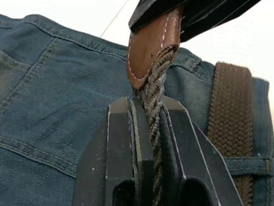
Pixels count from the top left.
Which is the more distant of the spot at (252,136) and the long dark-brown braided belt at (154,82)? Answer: The spot at (252,136).
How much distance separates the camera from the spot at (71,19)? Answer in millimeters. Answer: 350 millimeters.
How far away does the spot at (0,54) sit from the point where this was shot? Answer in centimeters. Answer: 28.0 centimeters.
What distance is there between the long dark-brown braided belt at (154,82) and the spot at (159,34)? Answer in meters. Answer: 0.019 meters.
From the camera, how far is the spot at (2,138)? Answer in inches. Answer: 8.6 inches.
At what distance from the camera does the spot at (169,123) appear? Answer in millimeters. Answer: 71 millimeters.
